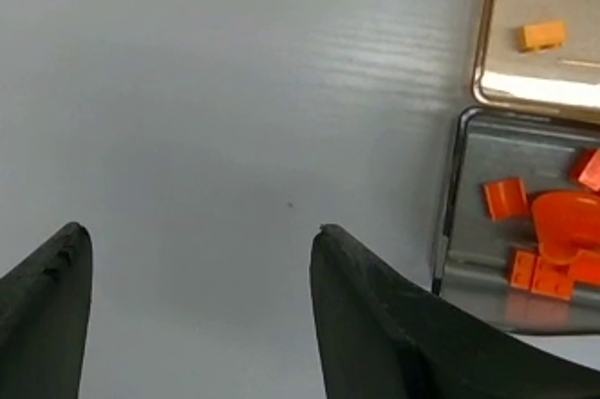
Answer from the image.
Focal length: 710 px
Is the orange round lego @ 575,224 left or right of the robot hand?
right
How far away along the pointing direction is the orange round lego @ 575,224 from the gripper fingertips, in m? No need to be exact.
Roughly 0.08 m.
